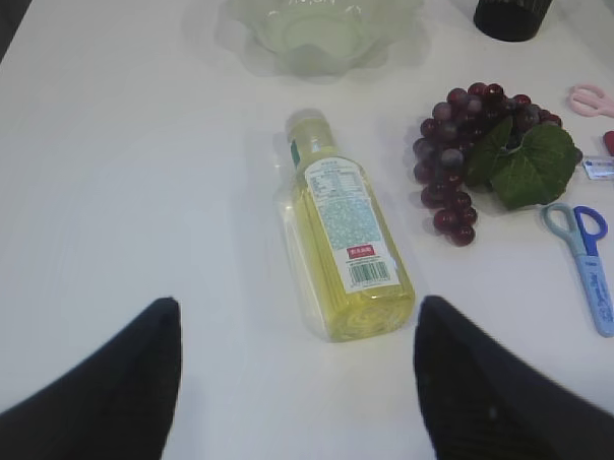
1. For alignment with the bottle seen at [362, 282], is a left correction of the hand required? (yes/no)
no
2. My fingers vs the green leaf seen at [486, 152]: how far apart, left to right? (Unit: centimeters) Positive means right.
16.7
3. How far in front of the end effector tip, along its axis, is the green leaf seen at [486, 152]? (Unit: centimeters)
32.1
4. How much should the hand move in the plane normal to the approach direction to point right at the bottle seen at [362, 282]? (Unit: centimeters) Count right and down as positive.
[4.5, 9.5]
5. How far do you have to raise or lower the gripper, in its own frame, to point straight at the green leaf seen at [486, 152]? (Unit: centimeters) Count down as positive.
4.5
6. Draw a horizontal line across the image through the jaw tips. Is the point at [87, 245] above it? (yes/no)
yes
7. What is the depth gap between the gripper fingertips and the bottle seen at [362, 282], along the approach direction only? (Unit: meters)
0.184
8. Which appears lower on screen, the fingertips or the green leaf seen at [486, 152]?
the fingertips
